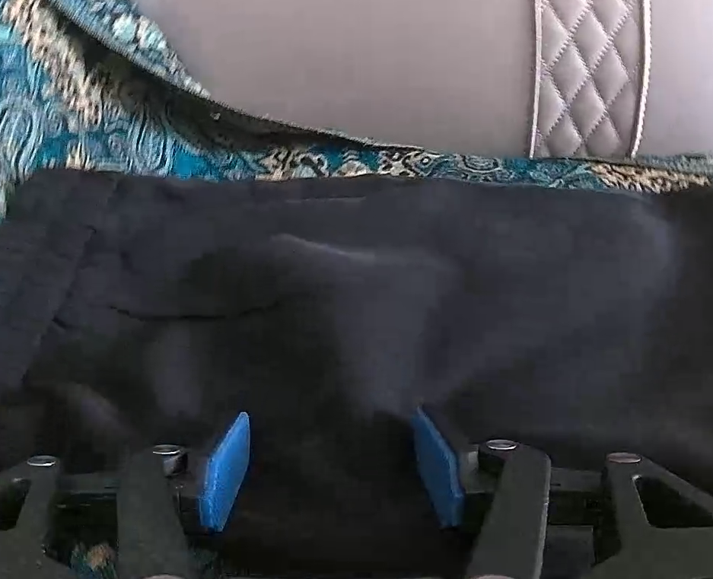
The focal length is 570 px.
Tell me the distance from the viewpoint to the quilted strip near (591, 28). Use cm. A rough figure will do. about 35 cm
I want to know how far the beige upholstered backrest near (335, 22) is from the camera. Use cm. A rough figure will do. about 37 cm
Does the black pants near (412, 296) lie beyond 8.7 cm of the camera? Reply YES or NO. YES
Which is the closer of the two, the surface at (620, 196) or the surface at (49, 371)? the surface at (49, 371)
